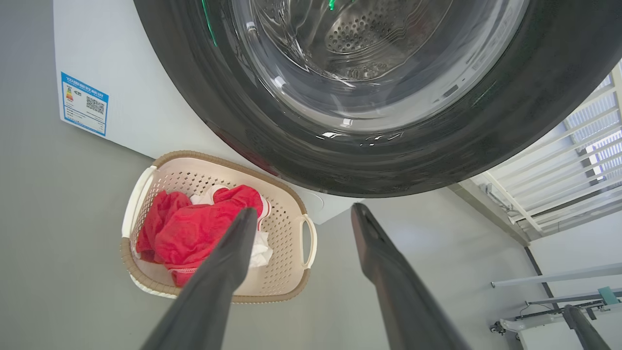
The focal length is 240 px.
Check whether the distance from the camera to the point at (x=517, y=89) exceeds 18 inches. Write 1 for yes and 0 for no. 0
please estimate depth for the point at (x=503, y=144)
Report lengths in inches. 11.2 inches.
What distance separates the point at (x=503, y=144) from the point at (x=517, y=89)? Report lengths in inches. 2.5 inches.
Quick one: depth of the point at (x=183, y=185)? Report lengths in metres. 0.407 metres.
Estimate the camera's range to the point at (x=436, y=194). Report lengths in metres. 1.325 metres.
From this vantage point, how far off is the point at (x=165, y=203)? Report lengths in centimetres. 37.0 centimetres.
